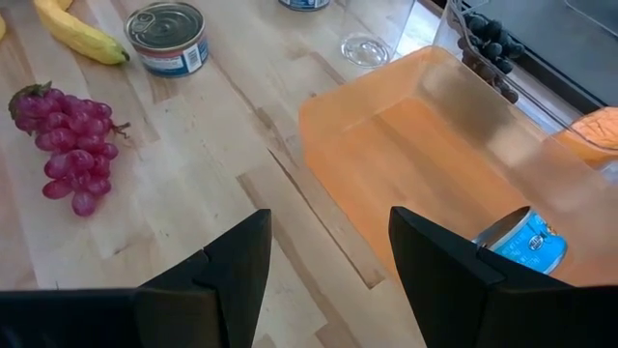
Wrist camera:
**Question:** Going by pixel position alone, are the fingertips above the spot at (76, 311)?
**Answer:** Yes.

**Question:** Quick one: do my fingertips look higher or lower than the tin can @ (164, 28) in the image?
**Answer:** In the image, the fingertips appear lower than the tin can @ (164, 28).

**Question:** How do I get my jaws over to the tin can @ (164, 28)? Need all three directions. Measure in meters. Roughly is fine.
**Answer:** The displacement from the fingertips to the tin can @ (164, 28) in the end-effector frame is 0.17 metres left, 0.08 metres up and 0.29 metres forward.

